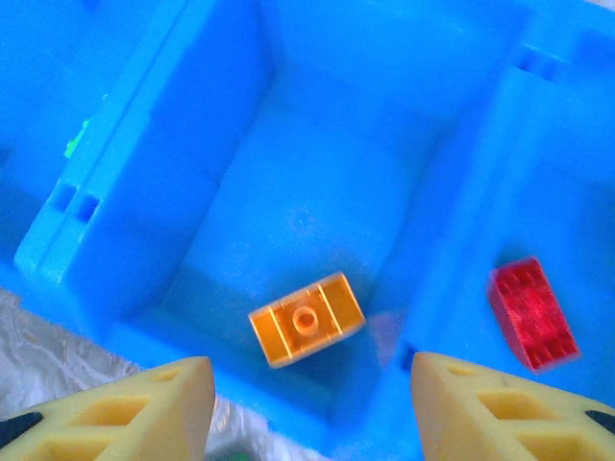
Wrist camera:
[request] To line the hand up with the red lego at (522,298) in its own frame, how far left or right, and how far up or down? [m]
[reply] 0.131 m right, then 0.064 m down
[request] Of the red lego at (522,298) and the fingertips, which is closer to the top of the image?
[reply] the red lego at (522,298)
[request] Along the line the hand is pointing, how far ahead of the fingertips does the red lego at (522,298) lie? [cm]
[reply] 12.0 cm
